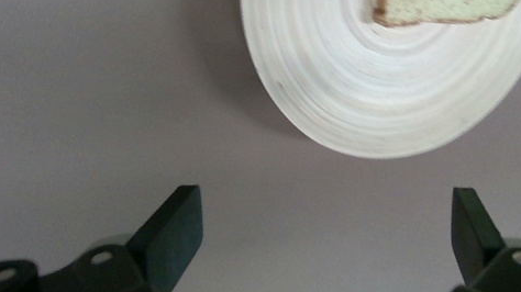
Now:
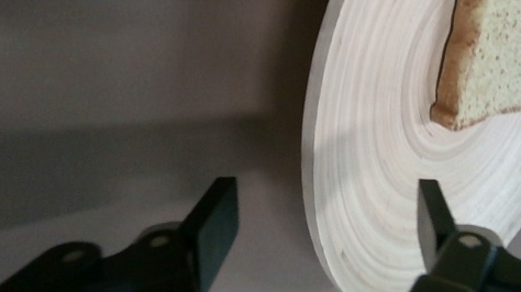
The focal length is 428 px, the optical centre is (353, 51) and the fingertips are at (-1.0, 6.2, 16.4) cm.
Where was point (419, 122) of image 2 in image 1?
[362, 21]
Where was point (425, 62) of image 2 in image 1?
out of view
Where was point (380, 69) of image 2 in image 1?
out of view
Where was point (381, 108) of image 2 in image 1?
[318, 1]
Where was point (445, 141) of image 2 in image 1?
[392, 41]
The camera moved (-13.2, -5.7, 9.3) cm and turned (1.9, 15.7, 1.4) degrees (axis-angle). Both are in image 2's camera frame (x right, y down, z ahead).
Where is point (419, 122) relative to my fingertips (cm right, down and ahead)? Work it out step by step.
In image 1: (362, 21)
Lens distortion: small
Without the rotation = (362, 21) rotated by (-1.9, -15.7, -1.4) degrees = (242, 36)
Disparity in x = 242 − 419 = -177 px
Pixels from centre = 242 − 353 = -111 px
Depth = (focal length × move right − pixels from centre × move ahead) ÷ disparity = (428 × (-13.2) − (-111) × 9.3) ÷ (-177) = (-5649.6 − (-1032.3)) ÷ (-177) = -4617.3 ÷ (-177) = 26.1 cm
Right of the camera = (x − centre x) × depth ÷ focal length = (419 − 353) × 26.1 ÷ 428 = 4.0 cm
Down from the camera = (y − centre y) × depth ÷ focal length = (122 − 51) × 26.1 ÷ 428 = 4.3 cm
Offset = (right, down, depth) − fingertips = (4.0, 4.3, 26.1) − (-1.0, 6.2, 16.4) = (5.0, -1.9, 9.7) cm
Between the fingers? no
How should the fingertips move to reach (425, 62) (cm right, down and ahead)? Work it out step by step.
In image 1: out of view, so can't triangulate
Depth by eye ≈ 24.9 cm
Right of the camera = (x − centre x) × depth ÷ focal length = (425 − 353) × 24.9 ÷ 428 = 4.2 cm
Down from the camera = (y − centre y) × depth ÷ focal length = (62 − 51) × 24.9 ÷ 428 = 0.6 cm
Offset = (right, down, depth) − fingertips = (4.2, 0.6, 24.9) − (-1.0, 6.2, 16.4) = (5.2, -5.6, 8.5) cm
Between the fingers? no
